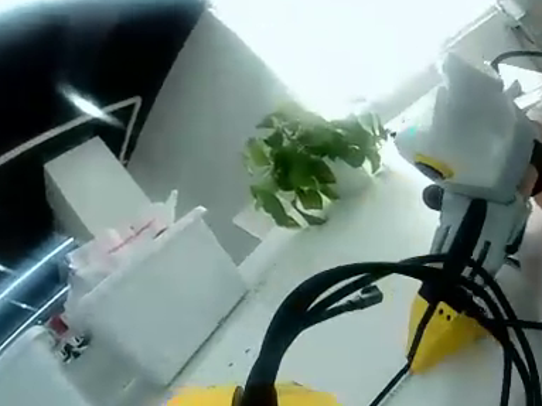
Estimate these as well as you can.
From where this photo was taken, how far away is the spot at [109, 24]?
Maybe 203.6 cm.
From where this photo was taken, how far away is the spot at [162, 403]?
Maybe 42.9 cm.
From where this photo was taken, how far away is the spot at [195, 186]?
Maybe 349.0 cm.
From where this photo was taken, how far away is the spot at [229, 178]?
Maybe 316.5 cm.
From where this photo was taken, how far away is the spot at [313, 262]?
Maybe 56.6 cm.
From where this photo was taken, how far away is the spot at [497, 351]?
Maybe 13.1 cm.
